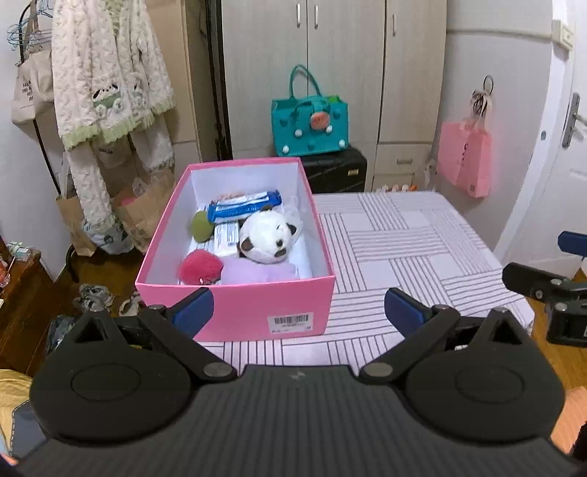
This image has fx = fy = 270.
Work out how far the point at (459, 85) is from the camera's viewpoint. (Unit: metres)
1.009 metres
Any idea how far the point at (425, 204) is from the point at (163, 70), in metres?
1.070 metres
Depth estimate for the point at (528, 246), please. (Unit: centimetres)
89.9 centimetres
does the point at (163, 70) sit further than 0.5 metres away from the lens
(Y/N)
Y
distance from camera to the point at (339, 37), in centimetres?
94.1 centimetres
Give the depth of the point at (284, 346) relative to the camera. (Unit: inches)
12.2 inches
